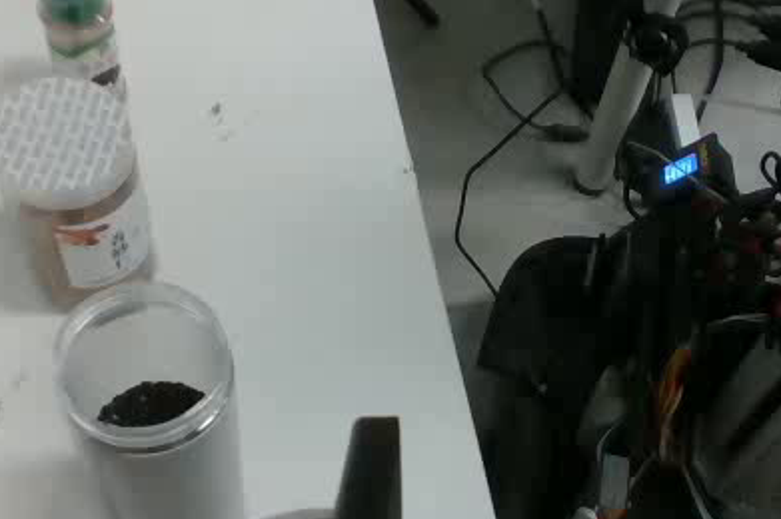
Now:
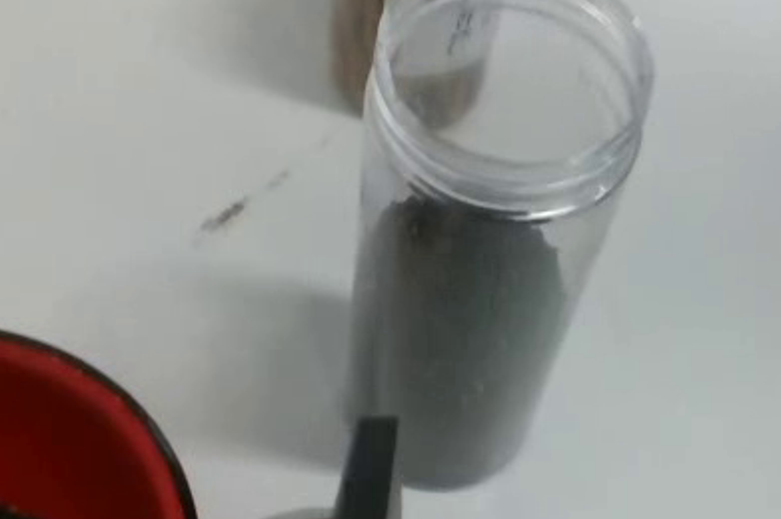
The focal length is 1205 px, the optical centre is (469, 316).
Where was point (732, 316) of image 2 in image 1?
[371, 388]
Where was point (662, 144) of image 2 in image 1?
[297, 271]
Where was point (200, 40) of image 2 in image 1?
out of view
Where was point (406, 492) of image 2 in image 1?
out of view
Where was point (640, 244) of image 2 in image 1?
[297, 353]
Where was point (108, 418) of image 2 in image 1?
out of view
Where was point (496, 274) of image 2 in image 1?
[170, 470]
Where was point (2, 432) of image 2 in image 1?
out of view
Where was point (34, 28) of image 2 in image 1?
out of view
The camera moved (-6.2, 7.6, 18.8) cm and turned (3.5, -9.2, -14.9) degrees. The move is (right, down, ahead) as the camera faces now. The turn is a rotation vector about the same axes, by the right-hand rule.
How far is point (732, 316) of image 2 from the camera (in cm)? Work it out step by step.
Same point in image 1: (371, 388)
Lens distortion: small
With the camera's turn undone = (371, 388) rotated by (-3.5, 9.2, 14.9) degrees = (538, 459)
Shift in x = 538 - 732 = -194 px
Pixels from centre = 538 - 469 = 69 px
Depth = (focal length * move right - pixels from centre * move ahead) / shift = (1205 * (-6.2) - 69 * 18.8) / (-194) = (-7471 - 1297.2) / (-194) = -8768.2 / (-194) = 45.2 cm
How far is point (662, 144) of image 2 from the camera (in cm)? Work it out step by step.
Same point in image 1: (297, 271)
Lens distortion: small
With the camera's turn undone = (297, 271) rotated by (-3.5, 9.2, 14.9) degrees = (497, 327)
Shift in y = 327 - 144 = 183 px
Pixels from centre = 327 - 316 = 11 px
Depth = (focal length * move down - pixels from centre * move ahead) / shift = (1205 * 7.6 - 11 * 18.8) / 183 = (9158 - 206.8) / 183 = 8951.2 / 183 = 48.9 cm
